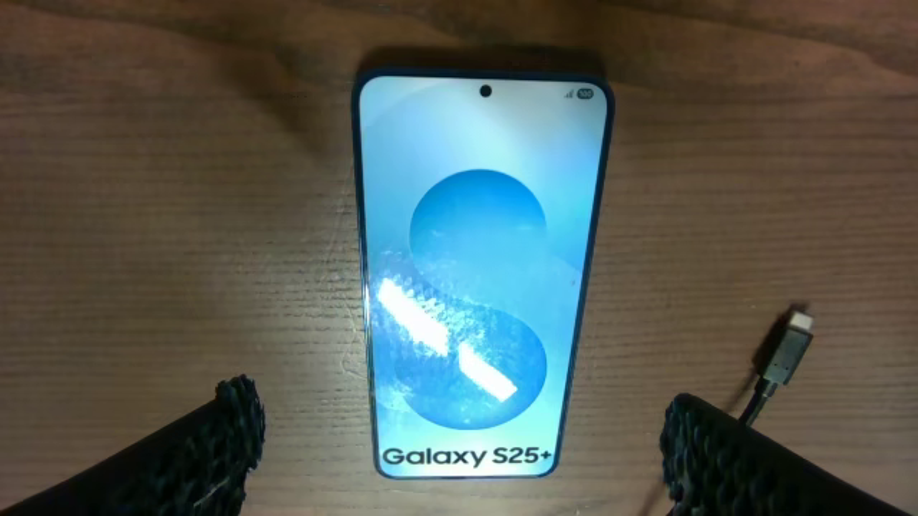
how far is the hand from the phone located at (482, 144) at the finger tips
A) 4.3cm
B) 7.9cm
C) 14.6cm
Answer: B) 7.9cm
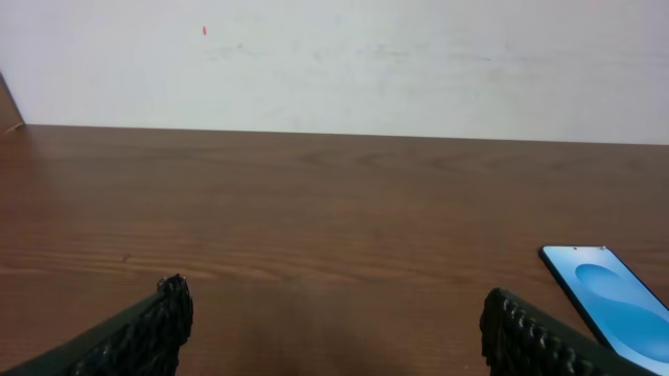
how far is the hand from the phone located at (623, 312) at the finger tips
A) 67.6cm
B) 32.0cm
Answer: B) 32.0cm
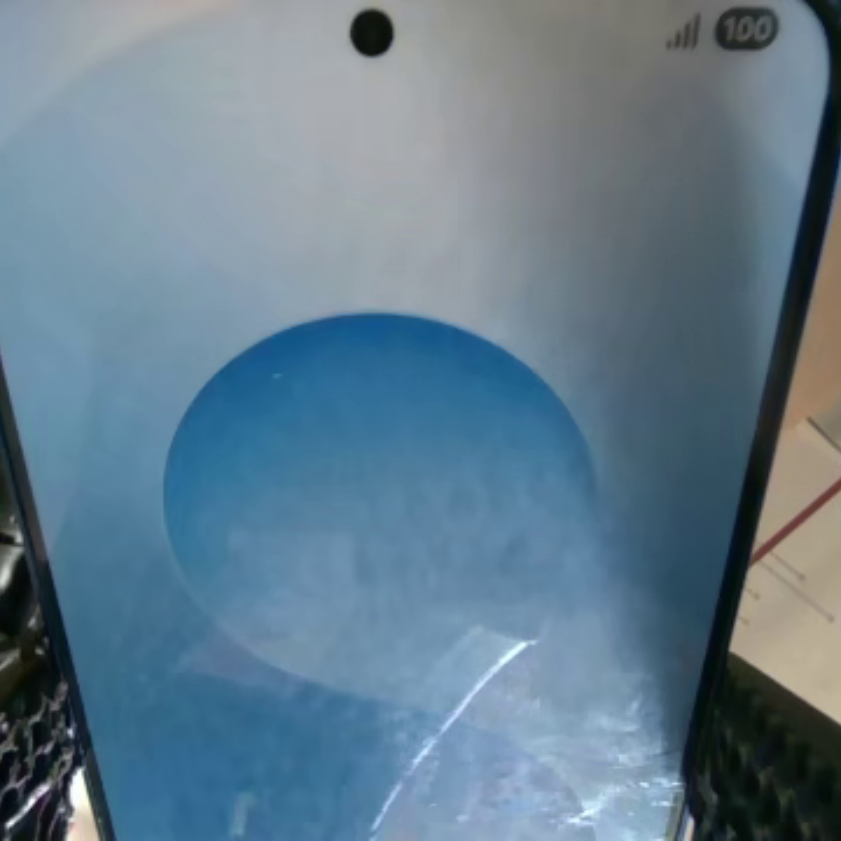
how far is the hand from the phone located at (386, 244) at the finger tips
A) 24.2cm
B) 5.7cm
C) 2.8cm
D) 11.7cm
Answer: B) 5.7cm
